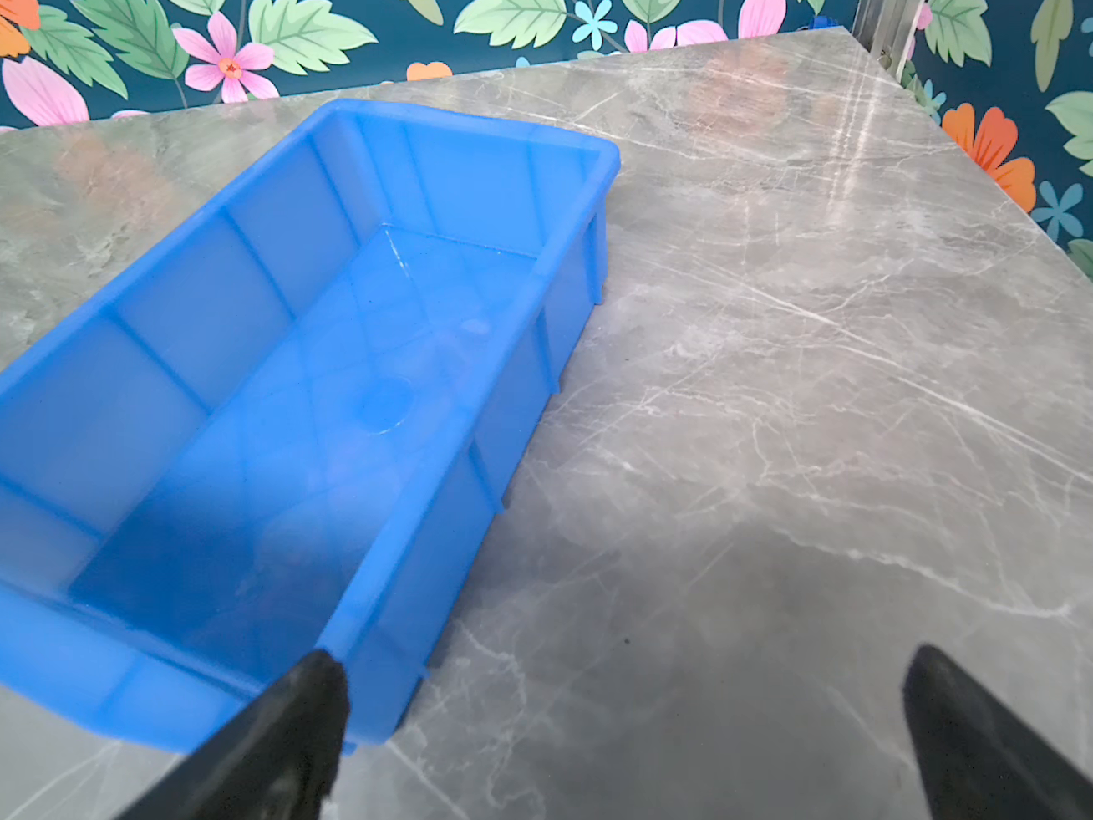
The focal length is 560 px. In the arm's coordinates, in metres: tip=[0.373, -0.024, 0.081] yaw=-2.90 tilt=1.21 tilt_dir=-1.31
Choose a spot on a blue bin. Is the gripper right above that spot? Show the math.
Blue bin: at (264, 408)
Going straight down, the gripper lands at: (616, 755)
Offset right in the picture ≈ -0.132 m
Offset up in the picture ≈ 0.106 m
Picture right, in the arm's axes = (cos(yaw), sin(yaw)) = (cos(-2.90), sin(-2.90)) = (-0.971, -0.239)
Picture up, in the arm's axes = (-sin(yaw), cos(yaw)) = (0.239, -0.971)
Move = offset right · picture right + offset up · picture up = -0.132 · (-0.971, -0.239) + 0.106 · (0.239, -0.971) = (0.154, -0.071) m
Target = tip + move = (0.373, -0.024) + (0.154, -0.071) = (0.527, -0.095) m
Distance to move = √(0.154² + (-0.071)²) = 0.170 m
Lined up (within 0.02 m)? 0.170 ≥ 0.02, so no
